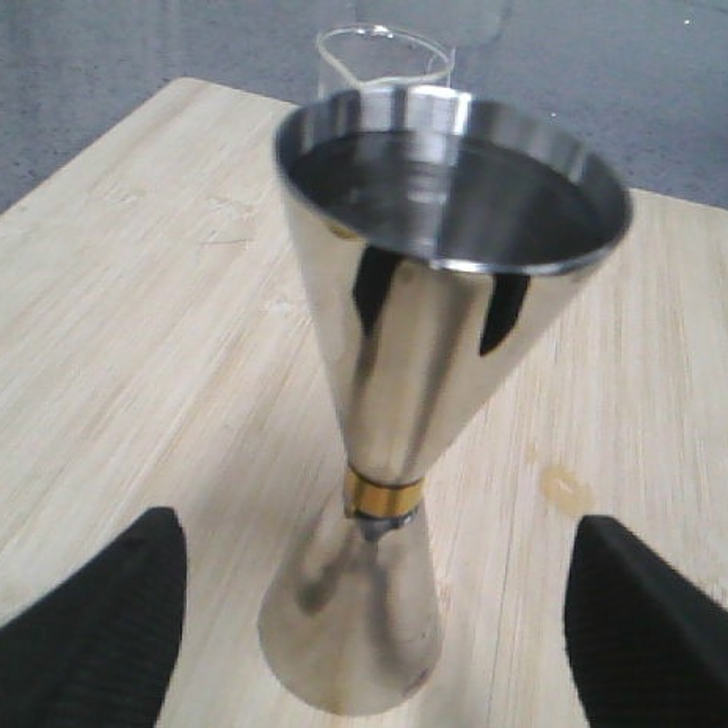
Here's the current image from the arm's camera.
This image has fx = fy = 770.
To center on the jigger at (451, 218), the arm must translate right.
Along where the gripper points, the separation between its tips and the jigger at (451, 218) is 0.012 m.
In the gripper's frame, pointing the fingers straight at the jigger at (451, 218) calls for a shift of 0.010 m to the right and 0.050 m up.
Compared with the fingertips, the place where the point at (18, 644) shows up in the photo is lower.
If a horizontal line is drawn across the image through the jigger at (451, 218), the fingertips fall below it.
